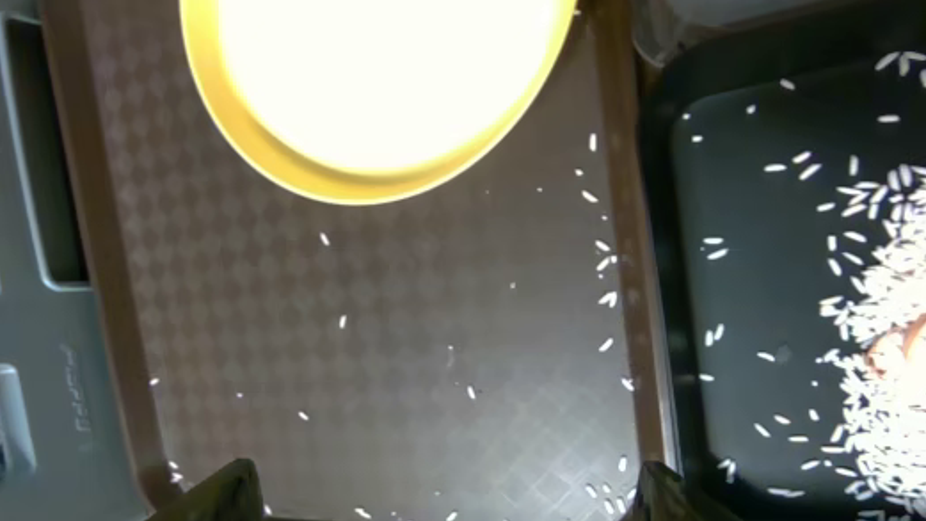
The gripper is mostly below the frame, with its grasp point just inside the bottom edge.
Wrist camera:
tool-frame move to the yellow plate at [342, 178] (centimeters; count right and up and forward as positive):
-5, +1, +19
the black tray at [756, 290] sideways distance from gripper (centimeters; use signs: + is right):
+12
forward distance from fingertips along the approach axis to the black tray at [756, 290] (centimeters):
12
